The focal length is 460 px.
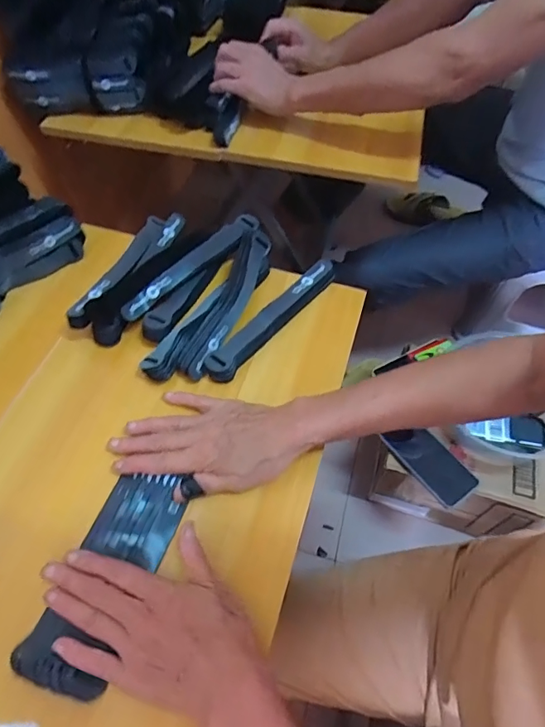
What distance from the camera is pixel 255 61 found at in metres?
0.682

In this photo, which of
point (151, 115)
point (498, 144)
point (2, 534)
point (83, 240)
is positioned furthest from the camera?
point (498, 144)

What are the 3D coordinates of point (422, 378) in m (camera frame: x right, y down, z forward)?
(0.126, 0.013, 0.386)

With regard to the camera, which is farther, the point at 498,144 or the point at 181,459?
the point at 498,144

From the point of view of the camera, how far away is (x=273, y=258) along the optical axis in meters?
1.099

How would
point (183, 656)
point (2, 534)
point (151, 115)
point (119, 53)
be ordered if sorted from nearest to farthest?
point (183, 656), point (2, 534), point (119, 53), point (151, 115)

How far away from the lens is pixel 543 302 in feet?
3.952

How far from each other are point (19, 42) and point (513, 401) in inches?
30.76

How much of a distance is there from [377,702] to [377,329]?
0.820 metres

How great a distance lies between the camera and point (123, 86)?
27.65 inches

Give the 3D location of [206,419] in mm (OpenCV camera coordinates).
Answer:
(-59, 50, 414)

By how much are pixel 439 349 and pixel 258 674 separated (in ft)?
2.216

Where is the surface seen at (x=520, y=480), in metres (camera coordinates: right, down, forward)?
(0.405, 0.191, 0.750)

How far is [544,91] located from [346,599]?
801 millimetres

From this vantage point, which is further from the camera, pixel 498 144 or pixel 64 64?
pixel 498 144

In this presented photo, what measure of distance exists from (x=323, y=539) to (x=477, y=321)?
2.088 ft

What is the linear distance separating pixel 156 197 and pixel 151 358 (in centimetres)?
81.8

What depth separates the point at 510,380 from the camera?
359 mm

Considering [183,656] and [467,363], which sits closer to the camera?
[183,656]

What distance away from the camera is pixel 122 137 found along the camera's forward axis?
0.714 metres

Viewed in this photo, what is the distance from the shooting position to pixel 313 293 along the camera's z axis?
52.6 cm

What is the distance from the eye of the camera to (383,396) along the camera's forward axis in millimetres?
391

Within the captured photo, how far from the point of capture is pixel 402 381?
39.2cm
